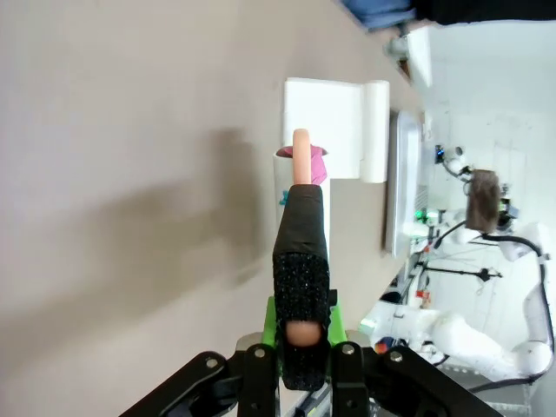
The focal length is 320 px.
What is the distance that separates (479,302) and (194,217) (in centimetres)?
379.1

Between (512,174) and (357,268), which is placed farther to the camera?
(512,174)

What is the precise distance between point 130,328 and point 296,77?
0.295 m

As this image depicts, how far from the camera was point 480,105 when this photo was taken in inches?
108.98

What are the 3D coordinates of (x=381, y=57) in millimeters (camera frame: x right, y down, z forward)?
(224, -334, 597)

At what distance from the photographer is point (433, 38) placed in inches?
114.48

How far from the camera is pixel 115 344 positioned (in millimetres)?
181

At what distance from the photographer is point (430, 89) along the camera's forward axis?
3.077 m

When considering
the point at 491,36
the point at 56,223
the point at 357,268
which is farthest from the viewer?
the point at 491,36

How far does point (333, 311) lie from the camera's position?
123mm

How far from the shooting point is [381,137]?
12.54 inches

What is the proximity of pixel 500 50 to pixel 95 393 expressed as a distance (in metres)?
3.917

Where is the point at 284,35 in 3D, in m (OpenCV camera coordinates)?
(0.007, -0.189, 0.299)

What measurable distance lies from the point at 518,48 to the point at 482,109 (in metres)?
0.868

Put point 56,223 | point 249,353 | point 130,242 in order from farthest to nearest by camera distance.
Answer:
point 130,242 > point 56,223 > point 249,353

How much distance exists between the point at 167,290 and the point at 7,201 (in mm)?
130

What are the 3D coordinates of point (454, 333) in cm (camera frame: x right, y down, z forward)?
(53.8, 36.4, 80.8)

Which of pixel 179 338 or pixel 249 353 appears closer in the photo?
pixel 249 353

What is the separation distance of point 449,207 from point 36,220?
11.162 ft

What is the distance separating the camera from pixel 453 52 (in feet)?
9.290

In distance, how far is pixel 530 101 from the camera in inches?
94.80

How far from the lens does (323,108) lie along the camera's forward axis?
1.043 ft
